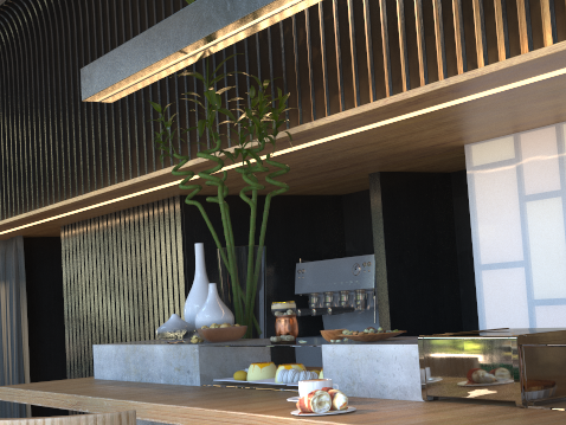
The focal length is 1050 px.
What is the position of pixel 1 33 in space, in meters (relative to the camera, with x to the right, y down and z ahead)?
(-2.03, -1.29, 7.57)

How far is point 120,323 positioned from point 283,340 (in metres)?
3.73

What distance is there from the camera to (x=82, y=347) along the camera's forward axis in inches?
306

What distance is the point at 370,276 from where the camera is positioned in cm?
600

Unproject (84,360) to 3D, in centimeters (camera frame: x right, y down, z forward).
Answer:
(-145, 109, 775)

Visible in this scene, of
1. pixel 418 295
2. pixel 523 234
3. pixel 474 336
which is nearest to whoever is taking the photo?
pixel 474 336

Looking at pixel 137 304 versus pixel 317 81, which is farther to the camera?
pixel 137 304

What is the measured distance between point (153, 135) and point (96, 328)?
8.01 feet

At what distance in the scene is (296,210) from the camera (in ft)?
22.6

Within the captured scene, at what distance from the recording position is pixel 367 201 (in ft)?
22.5

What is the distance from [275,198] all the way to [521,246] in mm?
2377

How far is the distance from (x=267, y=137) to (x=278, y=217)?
236cm

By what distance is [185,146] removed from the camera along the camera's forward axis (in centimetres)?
531

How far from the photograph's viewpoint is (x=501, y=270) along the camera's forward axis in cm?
483

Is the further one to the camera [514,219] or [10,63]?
[10,63]

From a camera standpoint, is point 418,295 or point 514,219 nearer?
point 514,219

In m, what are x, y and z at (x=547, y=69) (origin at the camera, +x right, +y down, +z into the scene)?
(0.85, -0.46, 3.38)

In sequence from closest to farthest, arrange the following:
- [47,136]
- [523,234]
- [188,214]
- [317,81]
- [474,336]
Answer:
[474,336], [317,81], [523,234], [188,214], [47,136]

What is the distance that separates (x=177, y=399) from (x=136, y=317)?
3.67 meters

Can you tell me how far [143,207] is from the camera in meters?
6.89

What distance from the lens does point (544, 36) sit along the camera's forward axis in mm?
3301

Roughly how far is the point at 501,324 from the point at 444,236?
4.30 feet

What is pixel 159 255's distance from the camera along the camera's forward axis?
6676 mm
